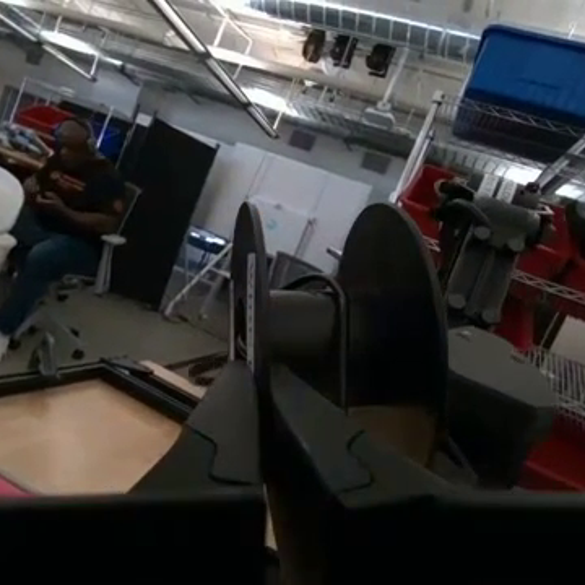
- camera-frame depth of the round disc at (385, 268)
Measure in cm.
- 14.1 cm
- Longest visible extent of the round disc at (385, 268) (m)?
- 0.054 m
